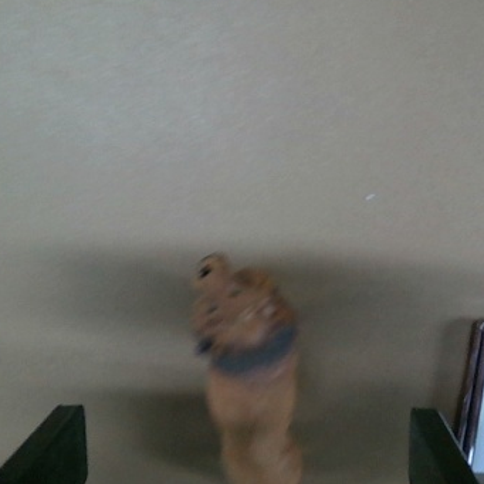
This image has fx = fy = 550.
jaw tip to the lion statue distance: 0.9 inches
